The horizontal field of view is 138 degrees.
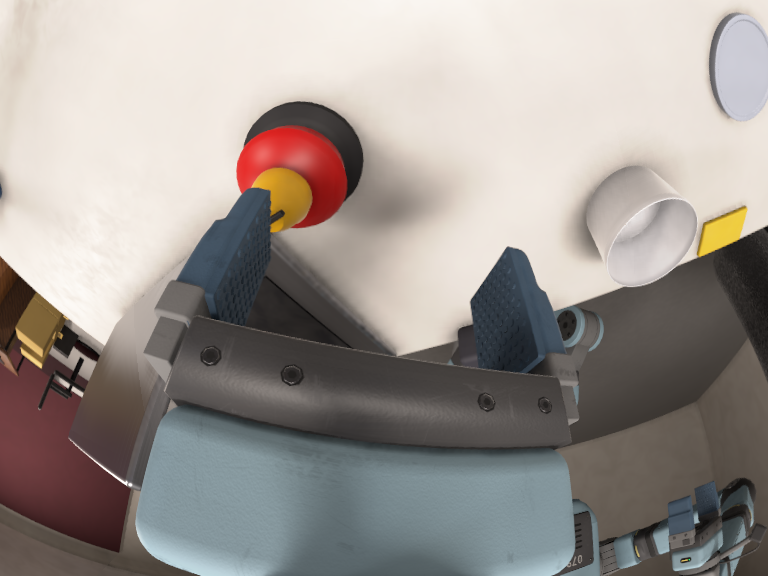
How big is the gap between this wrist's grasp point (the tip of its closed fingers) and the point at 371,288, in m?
0.239

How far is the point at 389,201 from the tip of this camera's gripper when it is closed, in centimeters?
16.1

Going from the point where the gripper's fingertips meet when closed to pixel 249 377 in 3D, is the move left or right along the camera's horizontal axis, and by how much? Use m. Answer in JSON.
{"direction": "left", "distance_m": 0.027}

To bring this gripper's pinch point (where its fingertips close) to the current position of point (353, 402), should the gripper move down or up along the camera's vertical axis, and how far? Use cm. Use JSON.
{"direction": "down", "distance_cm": 3.8}

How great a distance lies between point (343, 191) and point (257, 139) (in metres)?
0.074

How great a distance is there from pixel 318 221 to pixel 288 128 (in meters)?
0.077

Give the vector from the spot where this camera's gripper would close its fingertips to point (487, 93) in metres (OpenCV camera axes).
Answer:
(0.077, -0.129, 0.067)

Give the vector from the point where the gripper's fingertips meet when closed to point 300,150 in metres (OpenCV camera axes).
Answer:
(-0.055, -0.076, 0.064)

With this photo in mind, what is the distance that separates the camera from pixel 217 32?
6.32 inches

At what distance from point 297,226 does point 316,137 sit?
0.251 feet

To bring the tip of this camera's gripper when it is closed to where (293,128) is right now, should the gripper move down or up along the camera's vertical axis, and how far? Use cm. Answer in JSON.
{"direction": "up", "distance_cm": 9.7}

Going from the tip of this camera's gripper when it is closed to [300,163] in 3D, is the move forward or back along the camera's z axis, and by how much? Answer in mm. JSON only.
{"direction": "forward", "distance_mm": 68}

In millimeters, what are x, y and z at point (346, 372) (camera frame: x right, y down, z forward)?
(-8, 18, 64)

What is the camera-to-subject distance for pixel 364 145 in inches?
9.39

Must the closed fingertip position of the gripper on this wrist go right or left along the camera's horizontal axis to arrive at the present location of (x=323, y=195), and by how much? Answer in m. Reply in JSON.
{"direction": "left", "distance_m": 0.043}

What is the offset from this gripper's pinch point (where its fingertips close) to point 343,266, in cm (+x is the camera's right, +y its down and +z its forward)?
(-4.4, -0.8, 21.4)

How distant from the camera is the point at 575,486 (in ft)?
12.019

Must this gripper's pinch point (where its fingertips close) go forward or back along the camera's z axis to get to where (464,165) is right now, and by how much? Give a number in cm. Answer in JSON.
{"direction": "forward", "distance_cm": 11.6}

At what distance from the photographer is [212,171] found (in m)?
0.256

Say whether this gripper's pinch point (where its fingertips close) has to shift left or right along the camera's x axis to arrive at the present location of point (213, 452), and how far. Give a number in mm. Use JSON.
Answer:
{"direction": "left", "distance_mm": 30}
